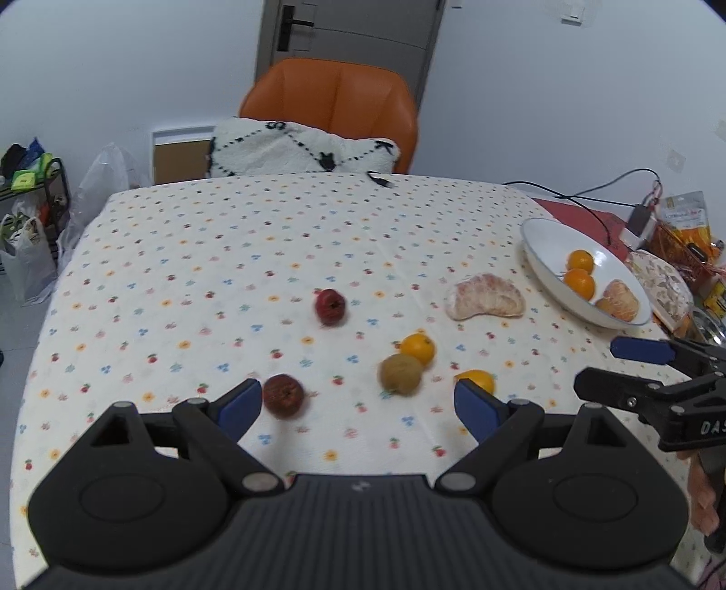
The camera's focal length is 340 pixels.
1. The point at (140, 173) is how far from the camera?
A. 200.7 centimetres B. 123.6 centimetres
B
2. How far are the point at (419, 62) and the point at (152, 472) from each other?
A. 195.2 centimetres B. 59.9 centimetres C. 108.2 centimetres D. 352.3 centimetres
A
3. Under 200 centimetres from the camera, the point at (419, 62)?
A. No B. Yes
B
